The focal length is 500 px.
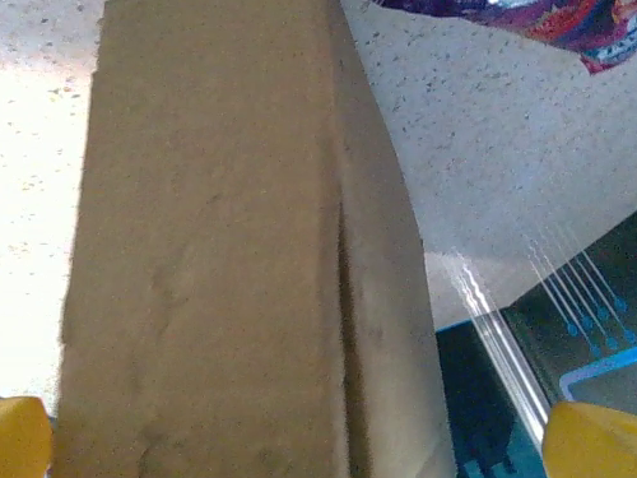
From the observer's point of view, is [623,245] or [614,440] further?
[623,245]

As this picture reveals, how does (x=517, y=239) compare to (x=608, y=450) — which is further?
(x=517, y=239)

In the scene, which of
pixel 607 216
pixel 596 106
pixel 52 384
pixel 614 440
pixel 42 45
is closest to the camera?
pixel 614 440

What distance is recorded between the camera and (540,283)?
810mm

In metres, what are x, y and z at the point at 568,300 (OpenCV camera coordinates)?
(0.375, 0.092, 0.763)

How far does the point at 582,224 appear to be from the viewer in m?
0.580

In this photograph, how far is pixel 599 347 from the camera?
73.2cm

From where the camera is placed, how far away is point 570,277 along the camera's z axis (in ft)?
2.447

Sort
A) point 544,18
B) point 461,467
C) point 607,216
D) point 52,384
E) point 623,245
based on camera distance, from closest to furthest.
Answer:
point 544,18
point 52,384
point 607,216
point 623,245
point 461,467

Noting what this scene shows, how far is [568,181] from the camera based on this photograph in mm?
433

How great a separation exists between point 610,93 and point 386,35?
19.2cm

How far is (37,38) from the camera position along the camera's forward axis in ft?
0.475

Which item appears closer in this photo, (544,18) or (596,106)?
(544,18)

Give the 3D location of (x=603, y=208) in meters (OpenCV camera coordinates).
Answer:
(0.305, -0.033, 0.549)

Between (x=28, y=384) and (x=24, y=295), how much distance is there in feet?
0.575

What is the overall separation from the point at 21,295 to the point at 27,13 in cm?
18.5

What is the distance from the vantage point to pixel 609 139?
38.3 cm

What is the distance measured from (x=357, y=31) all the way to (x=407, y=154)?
11.0cm

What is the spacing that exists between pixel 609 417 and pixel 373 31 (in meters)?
0.159

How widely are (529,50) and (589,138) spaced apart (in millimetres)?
153

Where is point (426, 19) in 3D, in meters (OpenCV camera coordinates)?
(0.043, -0.087, 0.200)

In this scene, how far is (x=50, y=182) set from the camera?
0.201 metres

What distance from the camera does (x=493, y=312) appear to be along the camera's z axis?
2.998 ft
